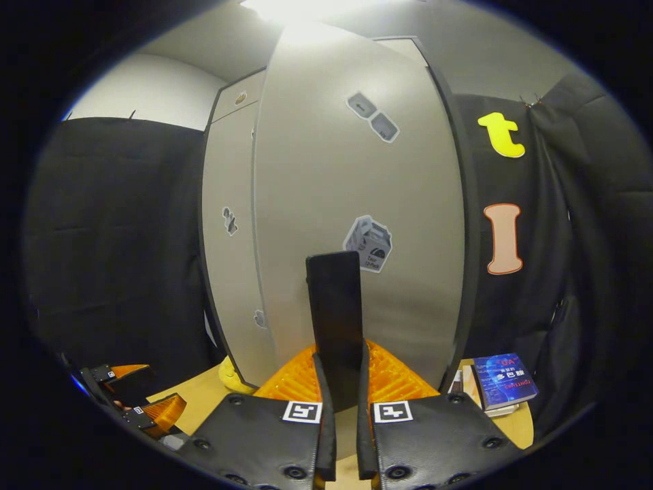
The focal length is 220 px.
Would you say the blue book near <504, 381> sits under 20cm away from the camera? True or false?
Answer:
True.
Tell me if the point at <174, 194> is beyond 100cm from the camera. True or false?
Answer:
False.
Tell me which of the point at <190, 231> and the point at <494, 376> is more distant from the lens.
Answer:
point at <190, 231>
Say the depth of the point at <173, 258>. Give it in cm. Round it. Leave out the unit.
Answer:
42
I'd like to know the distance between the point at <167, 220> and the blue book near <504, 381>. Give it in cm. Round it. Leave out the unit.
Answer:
63
